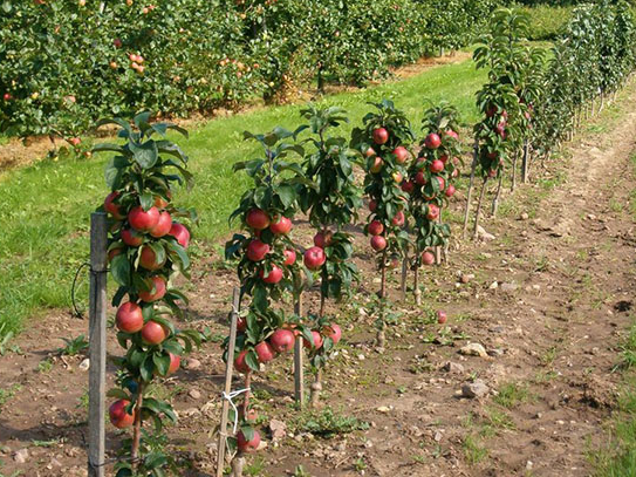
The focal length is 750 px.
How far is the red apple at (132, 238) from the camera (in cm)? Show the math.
Opposite edges: (120, 231), (140, 245)
Physical size ≈ 9.7 cm
Size in pixels = √((140 - 120)² + (245 - 231)²) = 24 px
Distance from the camera = focal length · physical size / size in pixels = 750 · 9.7 / 24 = 303.1 cm
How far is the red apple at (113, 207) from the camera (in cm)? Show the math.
Opposite edges: (111, 192), (117, 219)
Physical size ≈ 11.2 cm
Size in pixels = √((117 - 111)² + (219 - 192)²) = 28 px
Distance from the camera = focal length · physical size / size in pixels = 750 · 11.2 / 28 = 300.0 cm
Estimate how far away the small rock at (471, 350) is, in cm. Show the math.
Opposite edges: (458, 350), (488, 354)
Physical size ≈ 22.0 cm
Size in pixels = √((488 - 458)² + (354 - 350)²) = 30 px
Distance from the camera = focal length · physical size / size in pixels = 750 · 22.0 / 30 = 550.0 cm
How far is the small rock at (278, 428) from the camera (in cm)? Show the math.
Opposite edges: (275, 418), (275, 440)
Physical size ≈ 12.5 cm
Size in pixels = 440 - 418 = 22 px
Distance from the camera = focal length · physical size / size in pixels = 750 · 12.5 / 22 = 426.1 cm
